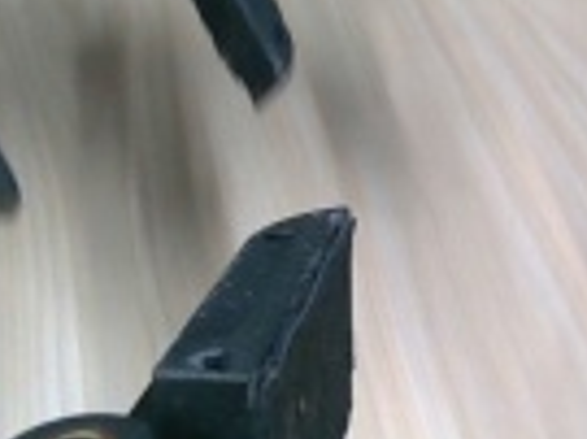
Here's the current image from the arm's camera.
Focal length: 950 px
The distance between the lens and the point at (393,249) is 27.1 cm.
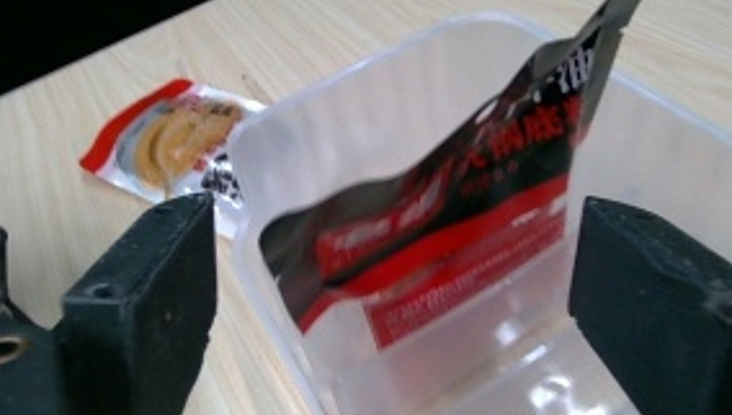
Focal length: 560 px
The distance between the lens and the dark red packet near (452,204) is 15.8 cm.
